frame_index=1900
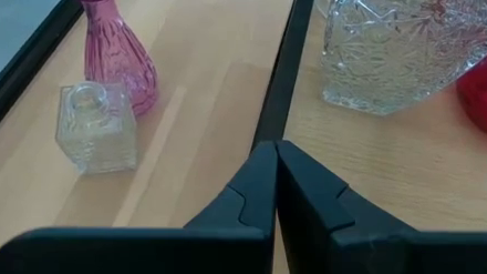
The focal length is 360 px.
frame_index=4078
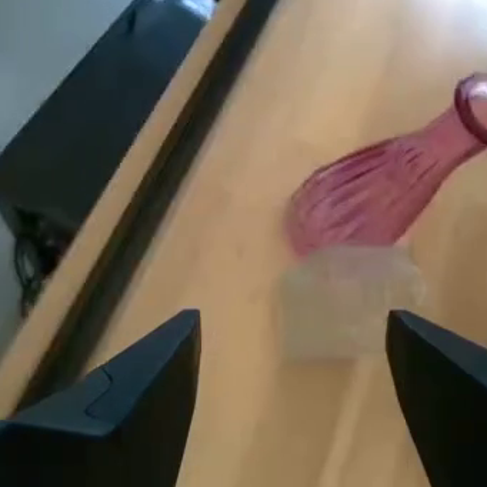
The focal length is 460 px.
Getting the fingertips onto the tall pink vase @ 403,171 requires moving 6.2 cm right, 1.4 cm up and 12.1 cm forward.
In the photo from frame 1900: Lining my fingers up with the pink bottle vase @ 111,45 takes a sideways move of 11.7 cm left.
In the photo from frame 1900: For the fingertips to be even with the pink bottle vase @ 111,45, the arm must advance 20.0 cm.
